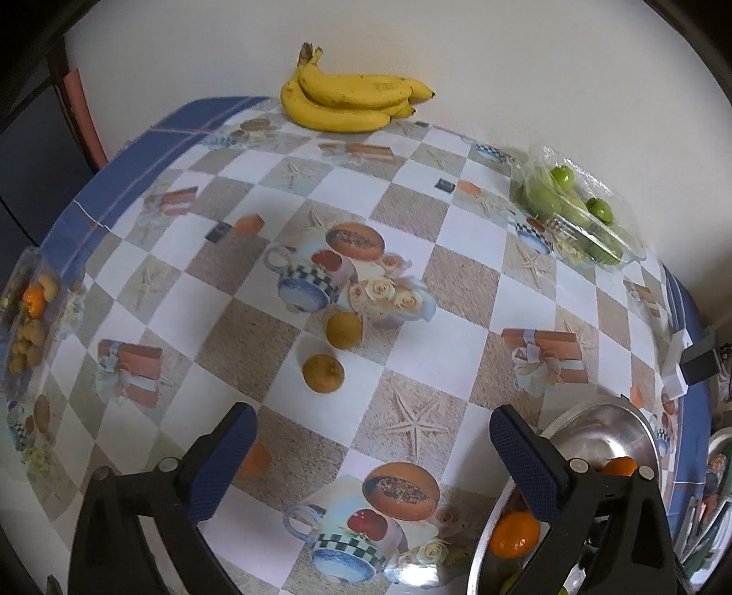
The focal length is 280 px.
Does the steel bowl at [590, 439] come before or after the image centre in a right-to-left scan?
before
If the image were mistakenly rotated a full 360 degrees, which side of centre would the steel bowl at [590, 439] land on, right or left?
right
